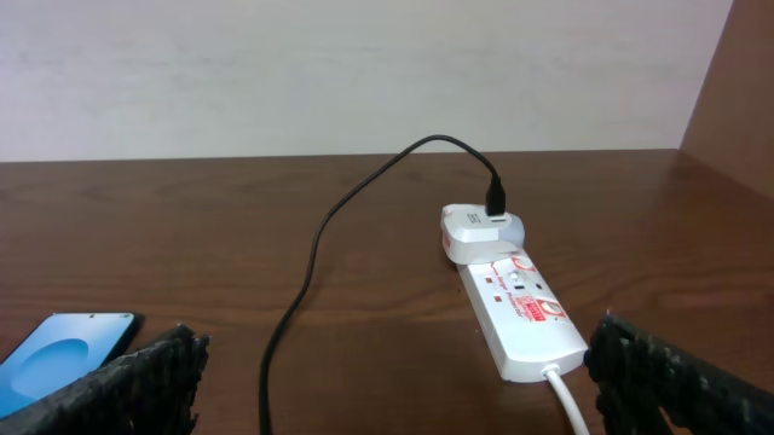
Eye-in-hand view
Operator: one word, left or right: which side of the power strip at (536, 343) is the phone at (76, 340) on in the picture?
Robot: left
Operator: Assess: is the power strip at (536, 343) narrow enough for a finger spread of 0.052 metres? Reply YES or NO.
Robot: NO
